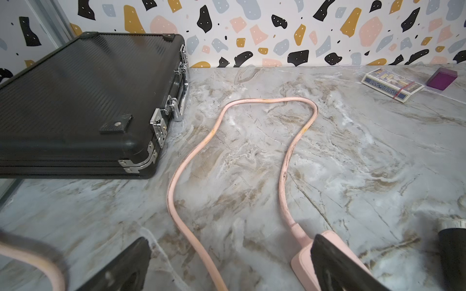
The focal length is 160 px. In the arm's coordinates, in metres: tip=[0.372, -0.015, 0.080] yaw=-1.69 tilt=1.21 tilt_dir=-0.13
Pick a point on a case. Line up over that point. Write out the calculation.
Case: pixel (89, 108)
Spot straight below the gripper: (228, 267)
Error right in the image ≈ -0.155 m
Error up in the image ≈ 0.128 m
Image right, in the arm's axes = (cos(yaw), sin(yaw)) = (cos(-1.69), sin(-1.69)) = (-0.119, -0.993)
Image up, in the arm's axes = (-sin(yaw), cos(yaw)) = (0.993, -0.119)
Move = error right × image right + error up × image up = -0.155 × (-0.119, -0.993) + 0.128 × (0.993, -0.119) = (0.146, 0.139) m
Goal = tip + move = (0.372, -0.015) + (0.146, 0.139) = (0.518, 0.124) m
Length of the move = √(0.146² + 0.139²) = 0.202 m
Lined up already (within 0.02 m)? 0.202 ≥ 0.02, so no
